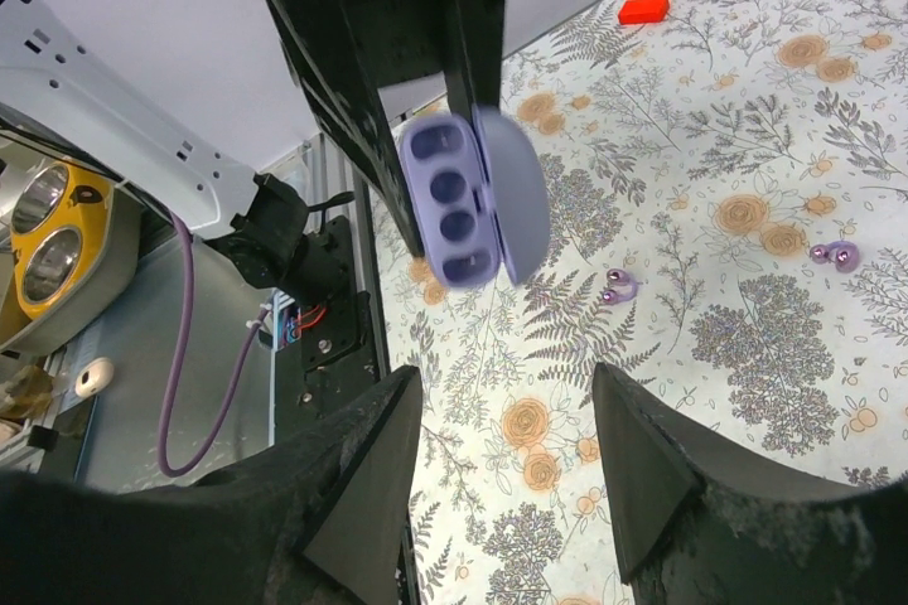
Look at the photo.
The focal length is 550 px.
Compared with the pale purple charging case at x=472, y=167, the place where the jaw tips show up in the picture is lower.
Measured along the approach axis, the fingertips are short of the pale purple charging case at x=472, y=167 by 0.078 m.
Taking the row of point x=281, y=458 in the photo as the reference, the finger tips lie above it.
